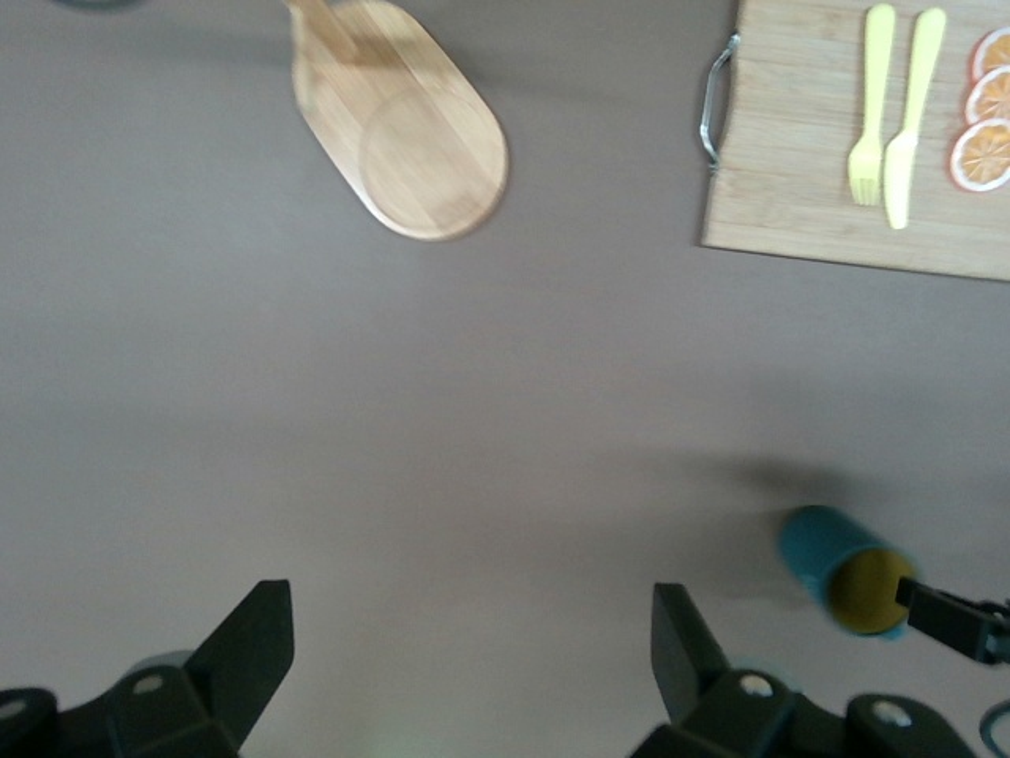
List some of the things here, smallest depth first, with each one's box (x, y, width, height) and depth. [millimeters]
- yellow knife: [884, 8, 63, 221]; 497 mm
- yellow fork: [847, 3, 49, 202]; 515 mm
- wooden tray: [702, 0, 308, 280]; 527 mm
- wooden tray: [289, 0, 219, 240]; 537 mm

